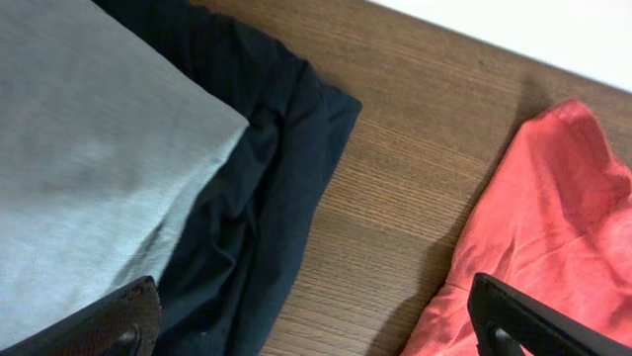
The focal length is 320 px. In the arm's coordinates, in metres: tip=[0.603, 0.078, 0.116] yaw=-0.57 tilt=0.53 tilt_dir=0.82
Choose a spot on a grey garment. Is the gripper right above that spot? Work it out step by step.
Grey garment: at (119, 137)
Going straight down, the gripper lands at: (298, 249)
Error right in the picture: about -0.078 m
Error up in the picture: about 0.052 m
Picture right, in the arm's axes = (cos(yaw), sin(yaw)) = (cos(-0.57), sin(-0.57)) = (0.842, -0.540)
Picture up, in the arm's axes = (-sin(yaw), cos(yaw)) = (0.540, 0.842)
Move = error right * picture right + error up * picture up = -0.078 * (0.842, -0.540) + 0.052 * (0.540, 0.842) = (-0.038, 0.086) m
New position = tip + move = (0.603, 0.078) + (-0.038, 0.086) = (0.565, 0.164) m
Length of the move = sqrt((-0.038)^2 + 0.086^2) = 0.094 m
Lined up (within 0.02 m)? 0.094 >= 0.02, so no
